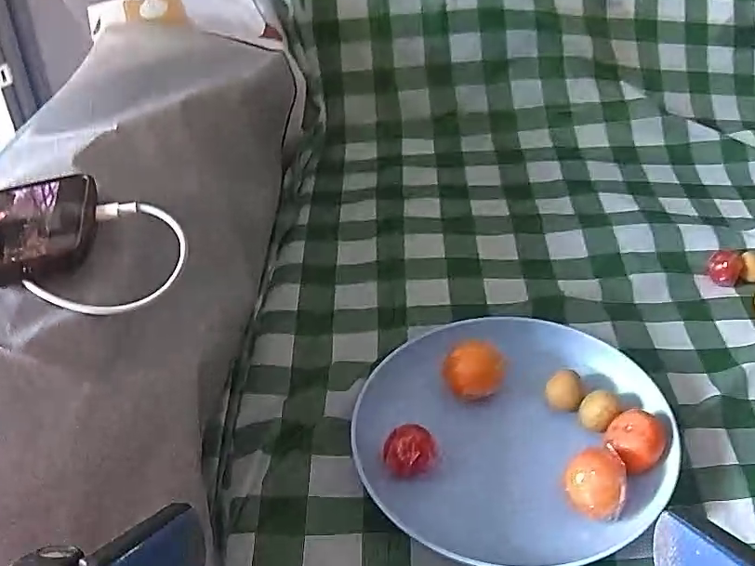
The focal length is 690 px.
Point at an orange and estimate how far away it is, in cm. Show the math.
Location: (471, 367)
Endpoints: (442, 370), (503, 370)
Size in pixels = 503 - 442 = 61 px
Actual size: about 3.9 cm
Distance = focal length * actual size / size in pixels = 690 * 3.9 / 61 = 44.1 cm
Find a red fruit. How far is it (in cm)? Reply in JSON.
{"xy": [409, 452], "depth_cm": 38.8}
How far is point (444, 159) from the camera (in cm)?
67.8
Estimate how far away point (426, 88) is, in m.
0.700
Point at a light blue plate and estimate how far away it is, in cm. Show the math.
Location: (492, 506)
Endpoints: (351, 445), (678, 445)
Size in pixels = 678 - 351 = 327 px
Actual size: about 19.7 cm
Distance = focal length * actual size / size in pixels = 690 * 19.7 / 327 = 41.6 cm
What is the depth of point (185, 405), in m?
0.328
